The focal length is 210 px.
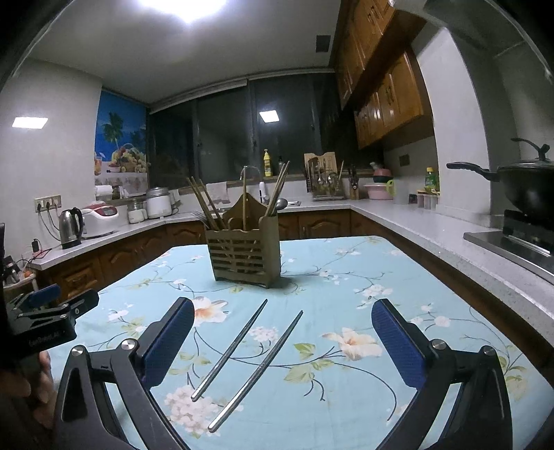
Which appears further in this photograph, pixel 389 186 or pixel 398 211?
pixel 389 186

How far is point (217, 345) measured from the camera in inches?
9.58

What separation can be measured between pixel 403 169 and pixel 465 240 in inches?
54.57

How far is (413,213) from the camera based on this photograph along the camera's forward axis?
2.689 ft

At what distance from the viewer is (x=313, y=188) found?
172.7 centimetres

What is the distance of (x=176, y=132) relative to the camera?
208.4 centimetres

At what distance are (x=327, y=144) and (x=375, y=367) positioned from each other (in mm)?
2075

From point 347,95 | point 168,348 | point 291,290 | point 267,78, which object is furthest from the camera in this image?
point 267,78

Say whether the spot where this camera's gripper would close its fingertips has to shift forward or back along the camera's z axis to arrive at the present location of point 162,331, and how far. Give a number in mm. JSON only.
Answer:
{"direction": "back", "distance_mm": 55}

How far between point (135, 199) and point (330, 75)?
239.3 centimetres

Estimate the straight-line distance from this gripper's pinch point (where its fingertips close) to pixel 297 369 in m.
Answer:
0.127

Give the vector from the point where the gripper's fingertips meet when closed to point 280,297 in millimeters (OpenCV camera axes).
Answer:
(-4, 68, 236)

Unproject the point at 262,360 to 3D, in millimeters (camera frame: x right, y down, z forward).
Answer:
(-22, 141, 216)

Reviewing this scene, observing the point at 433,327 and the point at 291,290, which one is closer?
the point at 433,327

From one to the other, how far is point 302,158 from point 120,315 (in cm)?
198.2

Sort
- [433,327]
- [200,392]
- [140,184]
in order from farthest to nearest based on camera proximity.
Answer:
[140,184]
[433,327]
[200,392]

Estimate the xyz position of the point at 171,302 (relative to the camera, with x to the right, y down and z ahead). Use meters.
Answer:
(-0.212, 0.124, 0.358)

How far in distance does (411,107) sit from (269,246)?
97.9cm

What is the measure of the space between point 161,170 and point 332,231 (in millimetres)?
2079

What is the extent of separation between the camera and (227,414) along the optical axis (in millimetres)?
140

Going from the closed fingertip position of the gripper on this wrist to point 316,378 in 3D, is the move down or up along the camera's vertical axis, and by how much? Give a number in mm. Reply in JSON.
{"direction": "down", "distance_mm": 107}

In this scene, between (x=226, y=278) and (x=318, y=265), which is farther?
(x=318, y=265)

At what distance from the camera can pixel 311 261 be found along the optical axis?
527 millimetres

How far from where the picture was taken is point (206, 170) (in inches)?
84.25

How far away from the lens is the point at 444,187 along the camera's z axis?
705mm

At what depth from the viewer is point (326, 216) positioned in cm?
140.9

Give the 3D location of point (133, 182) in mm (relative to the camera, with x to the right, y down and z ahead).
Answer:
(-1639, -606, 1887)
